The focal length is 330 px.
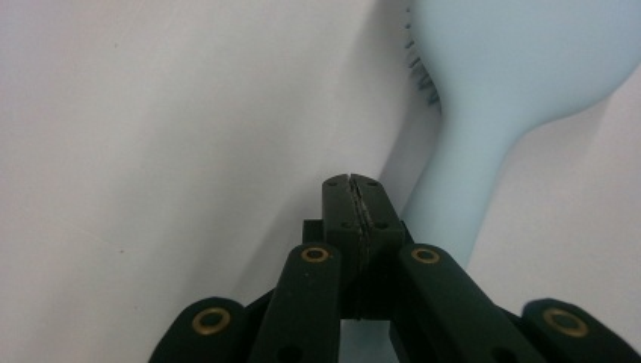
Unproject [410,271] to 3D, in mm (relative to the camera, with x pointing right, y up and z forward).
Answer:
(17, -17, 61)

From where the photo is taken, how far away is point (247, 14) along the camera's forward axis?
5.52 inches

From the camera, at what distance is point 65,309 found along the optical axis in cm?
12.5

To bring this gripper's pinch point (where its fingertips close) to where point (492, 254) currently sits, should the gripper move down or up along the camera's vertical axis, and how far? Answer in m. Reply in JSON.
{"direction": "down", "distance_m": 0.020}

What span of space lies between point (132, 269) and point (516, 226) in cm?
14.5

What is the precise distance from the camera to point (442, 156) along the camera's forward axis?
0.107m

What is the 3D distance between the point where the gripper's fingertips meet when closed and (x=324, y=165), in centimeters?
2.1

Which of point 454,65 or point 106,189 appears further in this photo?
point 106,189

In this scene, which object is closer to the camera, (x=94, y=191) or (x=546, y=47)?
(x=546, y=47)

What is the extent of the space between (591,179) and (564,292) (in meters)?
0.043

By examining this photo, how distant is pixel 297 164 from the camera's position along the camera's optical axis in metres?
0.128

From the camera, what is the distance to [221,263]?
124 millimetres

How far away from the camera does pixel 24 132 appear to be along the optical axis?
0.456 feet

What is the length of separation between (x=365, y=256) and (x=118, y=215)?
0.351 ft

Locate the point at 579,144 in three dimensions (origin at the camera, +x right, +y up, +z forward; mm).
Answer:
(98, 14, 121)

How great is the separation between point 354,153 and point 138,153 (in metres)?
0.088

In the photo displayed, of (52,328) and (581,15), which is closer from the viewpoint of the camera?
(581,15)

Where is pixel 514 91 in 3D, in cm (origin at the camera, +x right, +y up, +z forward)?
(5.8, 2.7, 9.7)

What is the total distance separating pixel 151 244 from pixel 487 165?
124 mm

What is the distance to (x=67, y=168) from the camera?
13.5 cm

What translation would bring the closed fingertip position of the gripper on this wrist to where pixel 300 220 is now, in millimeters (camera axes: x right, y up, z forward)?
(-18, -8, 12)

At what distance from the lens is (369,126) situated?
128mm

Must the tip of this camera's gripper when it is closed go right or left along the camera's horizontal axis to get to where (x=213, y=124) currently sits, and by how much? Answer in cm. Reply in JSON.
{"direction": "left", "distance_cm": 5.3}

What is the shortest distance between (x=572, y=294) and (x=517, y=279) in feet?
0.061

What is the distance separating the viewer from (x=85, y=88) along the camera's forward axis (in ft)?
0.460
